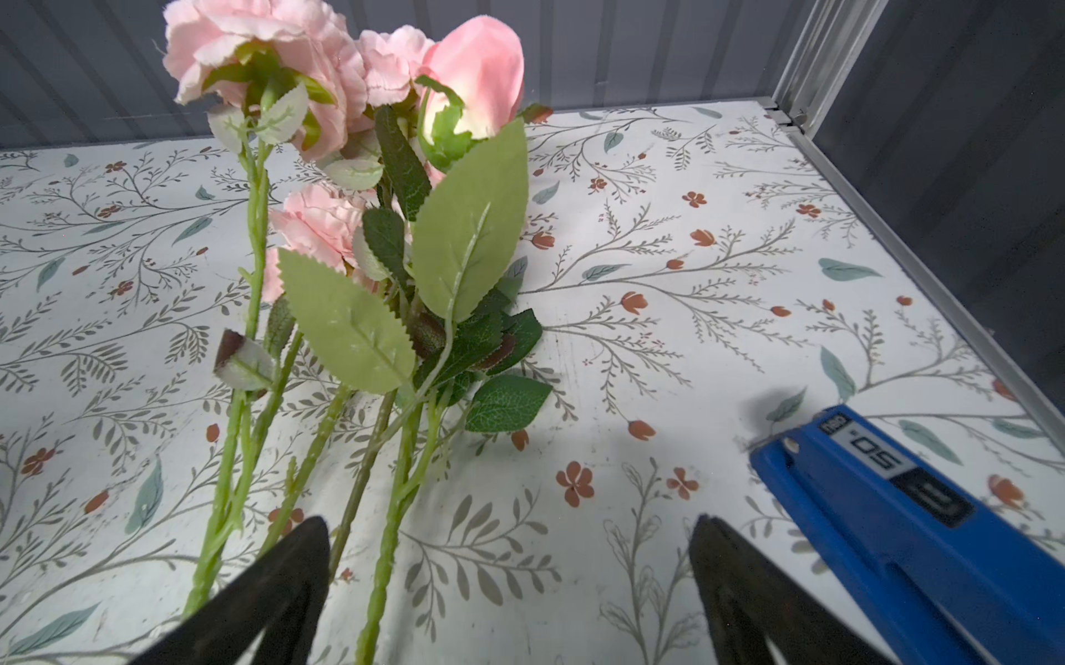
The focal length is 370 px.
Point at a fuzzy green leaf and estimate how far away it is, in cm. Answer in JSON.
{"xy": [508, 400], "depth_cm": 16.8}
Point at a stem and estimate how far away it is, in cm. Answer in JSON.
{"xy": [390, 538], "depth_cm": 14.6}
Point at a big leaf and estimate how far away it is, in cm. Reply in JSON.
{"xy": [353, 331], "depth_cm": 12.9}
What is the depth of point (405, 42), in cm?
18.9
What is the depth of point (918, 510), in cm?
11.7
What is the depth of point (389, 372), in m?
0.137
